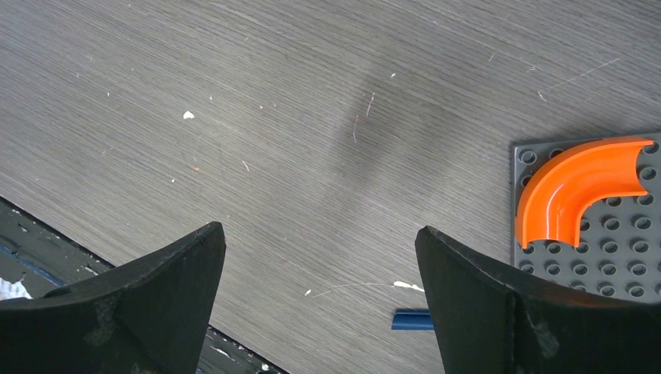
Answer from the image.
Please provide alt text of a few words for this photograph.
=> Orange curved chute on grey studded plate
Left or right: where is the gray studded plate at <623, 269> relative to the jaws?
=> Right.
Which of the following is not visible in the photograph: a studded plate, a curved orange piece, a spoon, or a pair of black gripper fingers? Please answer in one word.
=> Spoon
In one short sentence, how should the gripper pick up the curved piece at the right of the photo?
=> It should grasp the piece gently by its raised edges and lift it straight up.
